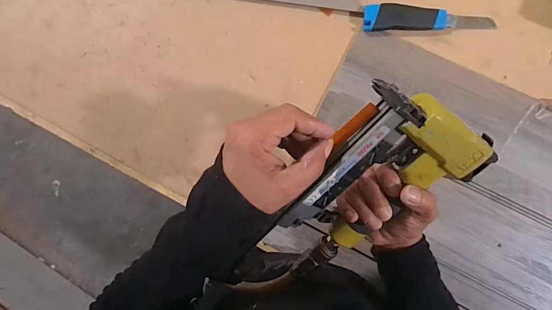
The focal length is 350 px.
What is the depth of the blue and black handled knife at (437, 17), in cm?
53.5
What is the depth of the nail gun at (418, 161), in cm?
36.0
